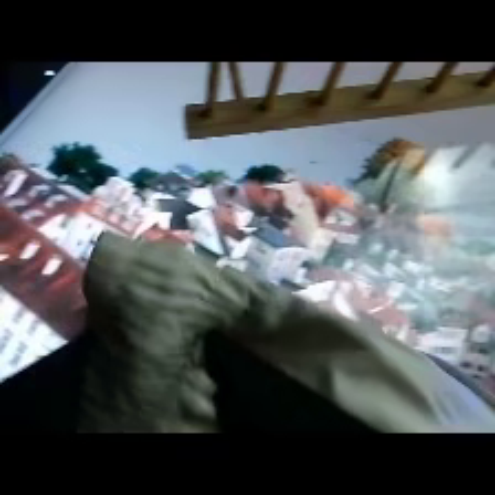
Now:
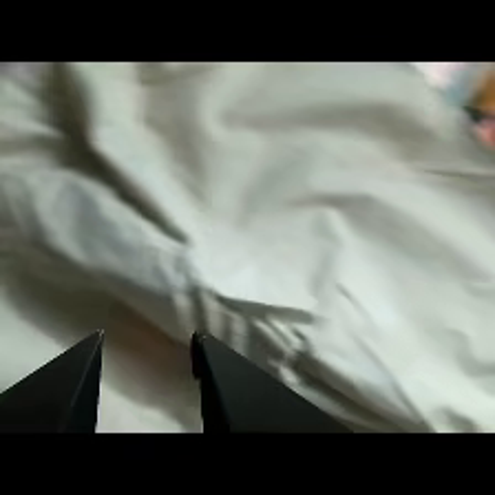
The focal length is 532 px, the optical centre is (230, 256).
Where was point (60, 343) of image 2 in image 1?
out of view
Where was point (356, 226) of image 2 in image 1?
out of view
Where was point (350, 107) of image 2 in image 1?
out of view
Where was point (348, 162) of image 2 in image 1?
out of view
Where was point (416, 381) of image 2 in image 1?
out of view
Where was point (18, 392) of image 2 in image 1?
on the gripper
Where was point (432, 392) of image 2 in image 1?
out of view
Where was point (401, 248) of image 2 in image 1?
out of view
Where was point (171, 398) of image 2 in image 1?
out of view
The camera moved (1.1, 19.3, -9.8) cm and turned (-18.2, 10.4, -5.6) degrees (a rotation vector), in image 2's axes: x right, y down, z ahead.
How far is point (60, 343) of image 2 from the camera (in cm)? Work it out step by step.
Same point in image 1: out of view, so can't triangulate
Estimated depth: about 37.2 cm
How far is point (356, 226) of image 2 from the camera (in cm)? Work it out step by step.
Same point in image 1: out of view, so can't triangulate
Estimated depth: about 40.5 cm
